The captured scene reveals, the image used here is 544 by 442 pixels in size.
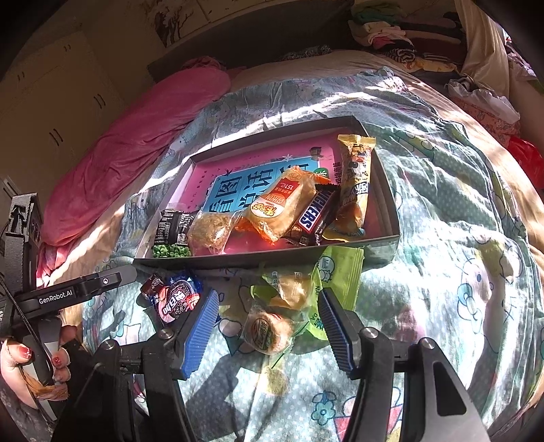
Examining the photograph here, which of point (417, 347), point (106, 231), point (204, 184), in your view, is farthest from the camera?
point (106, 231)

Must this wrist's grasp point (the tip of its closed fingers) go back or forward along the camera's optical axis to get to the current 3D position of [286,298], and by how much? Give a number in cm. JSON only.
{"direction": "forward", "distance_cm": 2.3}

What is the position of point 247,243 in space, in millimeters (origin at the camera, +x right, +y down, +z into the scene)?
(-24, 5, 218)

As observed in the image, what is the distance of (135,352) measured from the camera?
63 millimetres

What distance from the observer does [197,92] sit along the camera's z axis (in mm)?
708

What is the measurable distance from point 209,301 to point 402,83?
669 millimetres

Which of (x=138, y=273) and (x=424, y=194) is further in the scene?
(x=138, y=273)

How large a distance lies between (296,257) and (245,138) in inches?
9.80

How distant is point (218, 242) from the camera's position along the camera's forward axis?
0.683 feet

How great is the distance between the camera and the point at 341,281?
13.6 cm

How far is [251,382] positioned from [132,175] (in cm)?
67.3

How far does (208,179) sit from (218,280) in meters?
0.20

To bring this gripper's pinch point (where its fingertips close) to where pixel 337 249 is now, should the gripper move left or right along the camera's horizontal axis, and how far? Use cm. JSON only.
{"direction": "right", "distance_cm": 4.7}

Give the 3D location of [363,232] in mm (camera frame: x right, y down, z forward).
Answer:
(80, -5, 165)

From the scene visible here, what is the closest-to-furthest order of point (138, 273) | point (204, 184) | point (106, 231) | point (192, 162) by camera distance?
point (138, 273)
point (204, 184)
point (192, 162)
point (106, 231)

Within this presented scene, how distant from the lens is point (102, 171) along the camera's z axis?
1.621ft

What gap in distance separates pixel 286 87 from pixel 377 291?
56.4cm

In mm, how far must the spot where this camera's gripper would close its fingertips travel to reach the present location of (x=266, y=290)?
42

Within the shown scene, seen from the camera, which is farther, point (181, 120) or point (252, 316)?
point (181, 120)

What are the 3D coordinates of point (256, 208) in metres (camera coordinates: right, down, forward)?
(-0.013, -0.030, 0.207)

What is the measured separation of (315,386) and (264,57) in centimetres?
207.9

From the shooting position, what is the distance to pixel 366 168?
0.17 metres

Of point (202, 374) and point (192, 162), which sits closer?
point (202, 374)

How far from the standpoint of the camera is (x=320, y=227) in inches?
7.07

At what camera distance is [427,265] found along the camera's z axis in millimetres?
139

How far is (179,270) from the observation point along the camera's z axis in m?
0.23

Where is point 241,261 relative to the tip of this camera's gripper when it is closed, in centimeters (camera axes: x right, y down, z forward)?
(-2.6, -1.6, 5.5)
